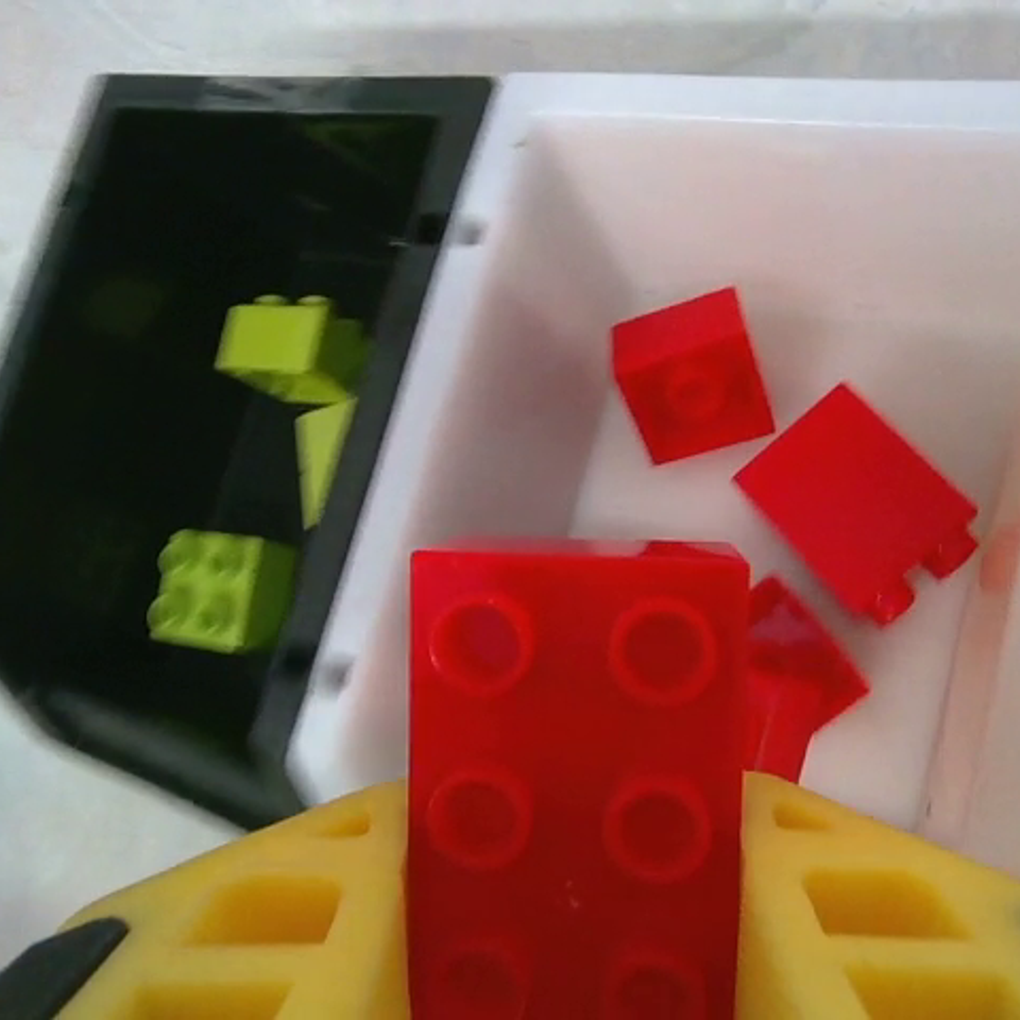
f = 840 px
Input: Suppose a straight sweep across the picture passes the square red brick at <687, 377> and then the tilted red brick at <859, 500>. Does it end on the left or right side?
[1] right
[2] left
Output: [1] right
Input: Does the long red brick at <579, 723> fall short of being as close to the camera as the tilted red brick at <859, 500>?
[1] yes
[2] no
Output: [2] no
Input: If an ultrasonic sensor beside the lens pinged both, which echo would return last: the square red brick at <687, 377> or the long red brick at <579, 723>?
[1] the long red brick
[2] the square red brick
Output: [2] the square red brick
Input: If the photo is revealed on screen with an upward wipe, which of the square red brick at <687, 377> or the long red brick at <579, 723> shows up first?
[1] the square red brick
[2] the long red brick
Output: [2] the long red brick
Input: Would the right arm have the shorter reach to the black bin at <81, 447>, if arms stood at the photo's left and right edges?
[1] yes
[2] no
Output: [2] no
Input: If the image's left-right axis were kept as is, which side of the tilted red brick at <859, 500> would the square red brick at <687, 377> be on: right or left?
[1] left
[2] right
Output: [1] left
